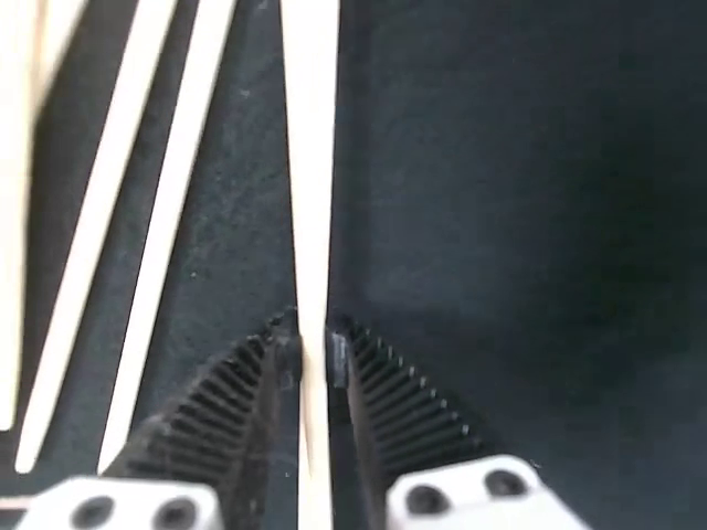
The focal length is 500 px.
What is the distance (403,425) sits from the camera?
3.58 inches

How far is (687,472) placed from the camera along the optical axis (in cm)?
16.5

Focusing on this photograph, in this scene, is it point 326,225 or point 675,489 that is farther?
point 675,489

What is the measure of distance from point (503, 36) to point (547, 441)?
119 mm

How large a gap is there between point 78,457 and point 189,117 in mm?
107

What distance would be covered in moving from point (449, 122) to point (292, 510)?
127mm

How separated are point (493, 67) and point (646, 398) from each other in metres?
0.11

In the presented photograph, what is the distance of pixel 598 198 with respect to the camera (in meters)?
0.13

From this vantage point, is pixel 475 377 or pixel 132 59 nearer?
pixel 132 59

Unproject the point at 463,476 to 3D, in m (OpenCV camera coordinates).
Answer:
(0.017, 0.032, 0.075)

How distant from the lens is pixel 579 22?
0.366 feet

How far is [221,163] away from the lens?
0.391 feet

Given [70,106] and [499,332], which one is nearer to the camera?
[70,106]

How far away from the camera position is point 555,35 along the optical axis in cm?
11.2

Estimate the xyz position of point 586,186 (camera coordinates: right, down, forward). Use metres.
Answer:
(0.060, -0.018, 0.126)

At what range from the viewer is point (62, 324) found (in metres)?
0.13

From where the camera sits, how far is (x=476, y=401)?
15.0cm
